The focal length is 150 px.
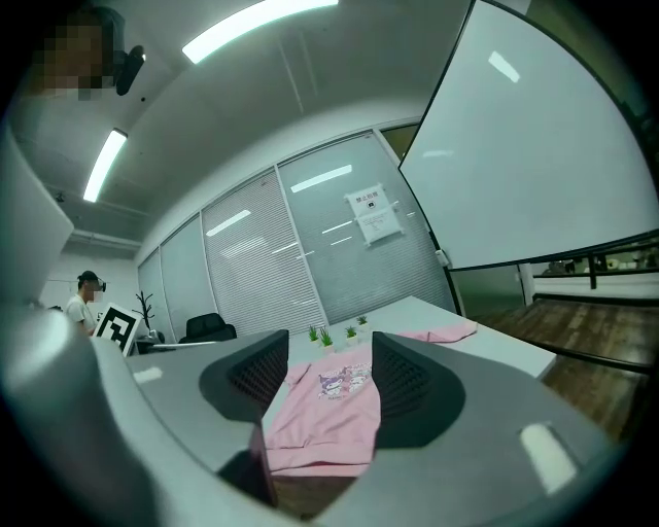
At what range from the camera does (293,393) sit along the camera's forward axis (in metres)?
0.414

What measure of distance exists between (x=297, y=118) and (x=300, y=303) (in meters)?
2.095

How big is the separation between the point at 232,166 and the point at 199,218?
2.539 feet

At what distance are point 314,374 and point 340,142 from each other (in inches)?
73.33

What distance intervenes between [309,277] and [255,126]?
82.52 inches

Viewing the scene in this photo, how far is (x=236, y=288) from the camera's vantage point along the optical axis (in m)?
1.397

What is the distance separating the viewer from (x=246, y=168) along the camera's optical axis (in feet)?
5.009

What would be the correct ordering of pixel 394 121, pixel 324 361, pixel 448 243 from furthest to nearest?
pixel 394 121, pixel 448 243, pixel 324 361

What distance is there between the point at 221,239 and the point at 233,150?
3.936 feet

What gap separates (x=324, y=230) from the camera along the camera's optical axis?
4.327ft

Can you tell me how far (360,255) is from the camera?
1.252 meters

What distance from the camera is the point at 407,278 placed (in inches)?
46.41

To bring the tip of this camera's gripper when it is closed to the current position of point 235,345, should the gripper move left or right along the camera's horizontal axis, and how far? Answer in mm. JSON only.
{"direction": "left", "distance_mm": 38}

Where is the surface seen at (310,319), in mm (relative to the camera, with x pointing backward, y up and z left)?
(-1256, -518, 155)

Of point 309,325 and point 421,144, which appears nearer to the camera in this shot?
point 421,144

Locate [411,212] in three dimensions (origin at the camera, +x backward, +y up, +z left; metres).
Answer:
(-1.221, 0.393, -0.709)

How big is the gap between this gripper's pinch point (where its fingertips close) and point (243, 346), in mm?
56

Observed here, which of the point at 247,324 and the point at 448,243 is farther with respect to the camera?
the point at 247,324

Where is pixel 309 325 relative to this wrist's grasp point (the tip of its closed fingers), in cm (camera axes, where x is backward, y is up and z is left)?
(-114.4, -51.9, 15.8)

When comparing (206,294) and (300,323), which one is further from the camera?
(206,294)

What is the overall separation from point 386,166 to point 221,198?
1.820 m

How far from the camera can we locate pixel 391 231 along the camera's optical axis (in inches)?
47.98

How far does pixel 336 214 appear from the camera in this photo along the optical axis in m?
1.316

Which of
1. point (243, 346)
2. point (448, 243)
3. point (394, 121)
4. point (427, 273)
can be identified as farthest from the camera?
point (394, 121)

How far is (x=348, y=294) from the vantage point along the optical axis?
4.051 feet

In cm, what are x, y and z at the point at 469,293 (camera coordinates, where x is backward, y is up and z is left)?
(-118.4, -34.4, -135.0)

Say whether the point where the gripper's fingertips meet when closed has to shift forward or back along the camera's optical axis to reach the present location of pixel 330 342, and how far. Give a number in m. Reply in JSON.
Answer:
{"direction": "forward", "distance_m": 0.580}
